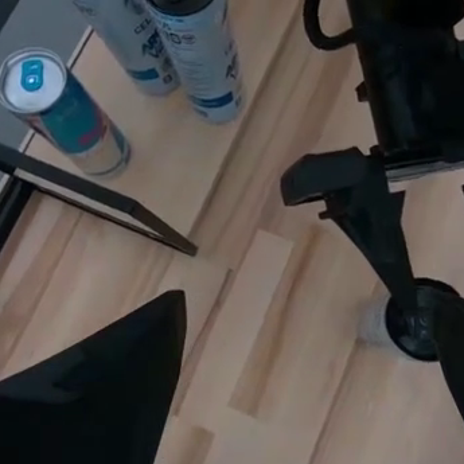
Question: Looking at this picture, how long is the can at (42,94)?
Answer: 13.1cm

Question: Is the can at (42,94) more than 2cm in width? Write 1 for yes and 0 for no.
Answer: 1

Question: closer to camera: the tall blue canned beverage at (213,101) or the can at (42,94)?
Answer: The can

